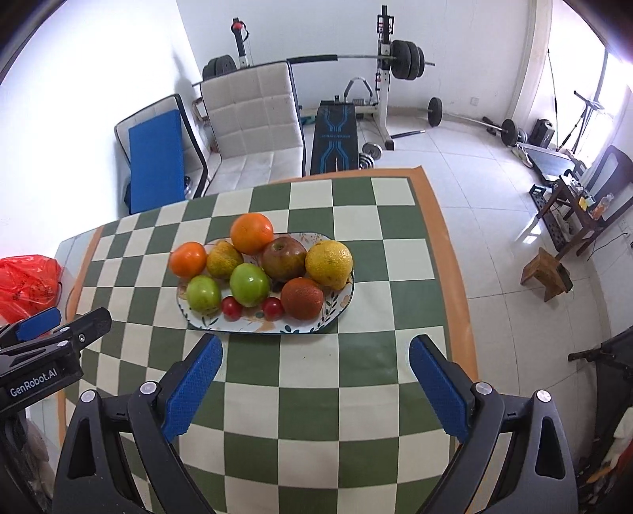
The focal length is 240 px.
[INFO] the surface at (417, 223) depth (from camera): 39.3 centimetres.
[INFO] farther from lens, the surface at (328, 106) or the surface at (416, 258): The surface at (328, 106).
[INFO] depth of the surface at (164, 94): 106.4 centimetres.
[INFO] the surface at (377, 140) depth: 166.8 centimetres.
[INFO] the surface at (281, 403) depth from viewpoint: 28.5 centimetres.
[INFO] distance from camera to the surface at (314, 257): 30.1 centimetres.
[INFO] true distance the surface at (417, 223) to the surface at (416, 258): 7.0 centimetres.
